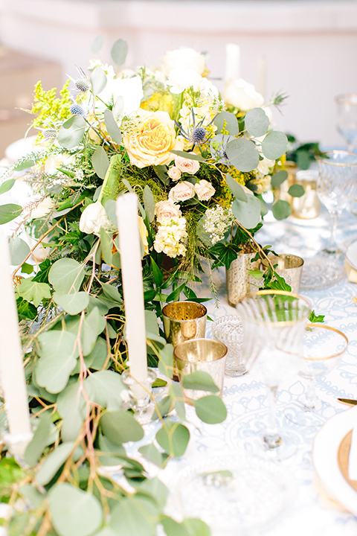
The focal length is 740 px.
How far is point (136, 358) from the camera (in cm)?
80.9
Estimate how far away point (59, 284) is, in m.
0.928
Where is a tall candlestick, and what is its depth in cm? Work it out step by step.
Location: (133, 289)
Edge pixels: (126, 194), (140, 397)
Apparent size = √((140 − 126)² + (397 − 194)²) = 203 px
Actual size ≈ 21.3 cm
Distance from the camera = focal length × actual size ÷ apparent size = 740 × 21.3 ÷ 203 = 77.6 cm
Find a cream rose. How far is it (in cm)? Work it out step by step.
Location: (152, 140)
Edge pixels: (140, 167), (163, 112)
Apparent size = √((163 − 140)² + (167 − 112)²) = 60 px
Actual size ≈ 8.0 cm
Distance from the camera = focal length × actual size ÷ apparent size = 740 × 8.0 ÷ 60 = 98.7 cm
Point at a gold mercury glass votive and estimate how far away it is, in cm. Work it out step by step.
Location: (184, 323)
Edge pixels: (173, 378), (190, 301)
Apparent size = √((190 − 173)² + (378 − 301)²) = 79 px
Actual size ≈ 10.0 cm
Distance from the camera = focal length × actual size ÷ apparent size = 740 × 10.0 ÷ 79 = 93.7 cm
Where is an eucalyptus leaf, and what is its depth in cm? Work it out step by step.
Location: (39, 441)
Edge pixels: (28, 464), (49, 415)
Apparent size = √((49 − 28)² + (464 − 415)²) = 53 px
Actual size ≈ 5.4 cm
Distance from the camera = focal length × actual size ÷ apparent size = 740 × 5.4 ÷ 53 = 75.4 cm
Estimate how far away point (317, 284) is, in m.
1.174
